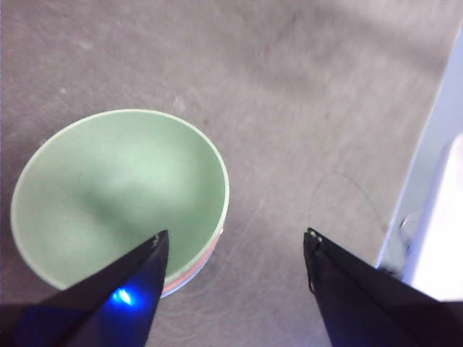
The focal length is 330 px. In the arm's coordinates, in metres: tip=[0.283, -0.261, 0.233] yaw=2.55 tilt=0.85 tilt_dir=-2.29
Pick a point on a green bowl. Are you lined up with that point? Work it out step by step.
Green bowl: at (116, 196)
Going straight down, the gripper lands at: (205, 303)
Offset right in the picture ≈ -0.087 m
Offset up in the picture ≈ 0.084 m
Picture right, in the arm's axes = (cos(yaw), sin(yaw)) = (cos(2.55), sin(2.55)) = (-0.830, 0.558)
Picture up, in the arm's axes = (-sin(yaw), cos(yaw)) = (-0.558, -0.830)
Move = offset right · picture right + offset up · picture up = -0.087 · (-0.830, 0.558) + 0.084 · (-0.558, -0.830) = (0.025, -0.118) m
Goal = tip + move = (0.283, -0.261) + (0.025, -0.118) = (0.308, -0.379) m
Length of the move = √(0.025² + (-0.118)²) = 0.121 m
Lined up (within 0.02 m)? 0.121 ≥ 0.02, so no
